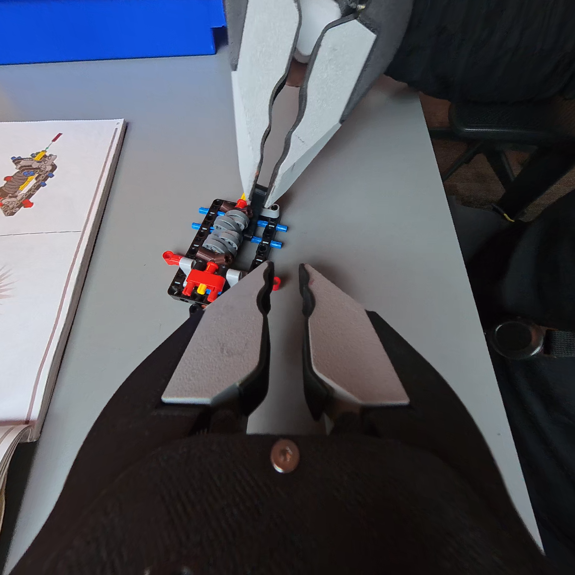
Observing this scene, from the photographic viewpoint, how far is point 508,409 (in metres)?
0.197

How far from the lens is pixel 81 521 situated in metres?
0.042

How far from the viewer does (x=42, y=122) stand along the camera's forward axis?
23.4 cm

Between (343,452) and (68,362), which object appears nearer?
(343,452)

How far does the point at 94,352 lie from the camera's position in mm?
156

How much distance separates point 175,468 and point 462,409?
0.226ft

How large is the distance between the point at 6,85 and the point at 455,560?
18.79 inches

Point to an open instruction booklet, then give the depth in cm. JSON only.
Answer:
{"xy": [46, 249], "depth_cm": 17.9}

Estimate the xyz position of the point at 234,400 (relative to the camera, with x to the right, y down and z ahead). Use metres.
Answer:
(-0.015, 0.031, 0.067)

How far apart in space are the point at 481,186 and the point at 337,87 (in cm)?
137.0

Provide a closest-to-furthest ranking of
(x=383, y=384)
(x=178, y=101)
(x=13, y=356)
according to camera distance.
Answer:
1. (x=383, y=384)
2. (x=13, y=356)
3. (x=178, y=101)

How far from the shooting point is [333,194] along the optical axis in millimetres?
209

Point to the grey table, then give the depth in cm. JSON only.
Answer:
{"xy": [358, 217], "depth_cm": 20.0}

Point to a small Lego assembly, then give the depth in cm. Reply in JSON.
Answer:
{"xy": [224, 249], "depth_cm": 15.9}

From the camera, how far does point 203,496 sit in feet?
0.145

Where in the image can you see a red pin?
(276, 281)

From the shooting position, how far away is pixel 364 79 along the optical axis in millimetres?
130

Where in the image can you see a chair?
(513,149)

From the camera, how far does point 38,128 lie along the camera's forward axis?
0.230m

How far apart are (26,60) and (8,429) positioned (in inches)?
15.40

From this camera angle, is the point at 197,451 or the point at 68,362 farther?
the point at 68,362

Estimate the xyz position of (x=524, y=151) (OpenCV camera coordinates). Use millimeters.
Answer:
(1131, -648, 1153)

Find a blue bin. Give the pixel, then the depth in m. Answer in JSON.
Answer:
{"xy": [105, 28], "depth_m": 0.256}
